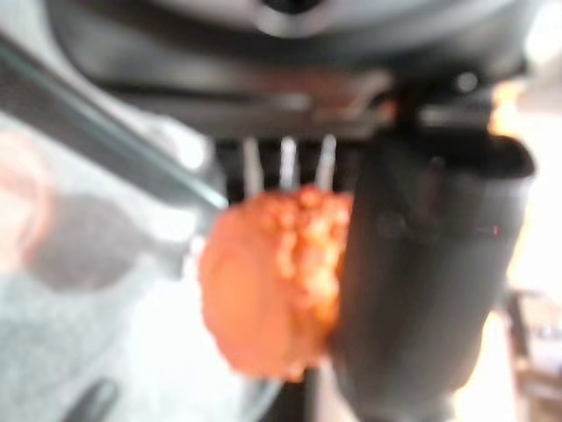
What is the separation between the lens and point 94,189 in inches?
10.69

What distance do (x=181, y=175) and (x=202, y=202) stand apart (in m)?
0.046

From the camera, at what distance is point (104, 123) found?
28.4 centimetres

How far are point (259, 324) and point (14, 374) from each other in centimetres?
25.0

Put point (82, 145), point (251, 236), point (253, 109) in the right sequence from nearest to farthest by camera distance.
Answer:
point (253, 109) → point (251, 236) → point (82, 145)

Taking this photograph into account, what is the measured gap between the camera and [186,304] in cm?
33.1

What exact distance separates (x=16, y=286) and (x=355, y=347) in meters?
0.285

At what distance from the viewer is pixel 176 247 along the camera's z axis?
331 millimetres

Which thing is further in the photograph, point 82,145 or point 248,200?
point 82,145

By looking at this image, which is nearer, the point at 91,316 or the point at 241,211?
the point at 241,211

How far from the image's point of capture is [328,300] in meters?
0.099

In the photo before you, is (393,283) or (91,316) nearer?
(393,283)

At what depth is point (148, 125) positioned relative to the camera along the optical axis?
0.320 meters

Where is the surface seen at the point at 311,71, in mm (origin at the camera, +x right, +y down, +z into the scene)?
(3, -25, 45)

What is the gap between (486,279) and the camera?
5.7 cm

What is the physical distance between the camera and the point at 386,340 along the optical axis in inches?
2.71

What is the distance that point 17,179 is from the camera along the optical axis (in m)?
0.227

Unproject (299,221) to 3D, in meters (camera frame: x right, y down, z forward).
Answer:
(0.002, 0.000, 0.115)

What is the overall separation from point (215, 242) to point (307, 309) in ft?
0.175

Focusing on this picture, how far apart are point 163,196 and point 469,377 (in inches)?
13.30

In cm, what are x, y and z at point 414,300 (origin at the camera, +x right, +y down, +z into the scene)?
(2.8, 1.8, 6.1)

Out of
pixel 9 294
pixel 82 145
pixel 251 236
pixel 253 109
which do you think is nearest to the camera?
pixel 253 109

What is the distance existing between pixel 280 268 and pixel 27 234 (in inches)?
10.14
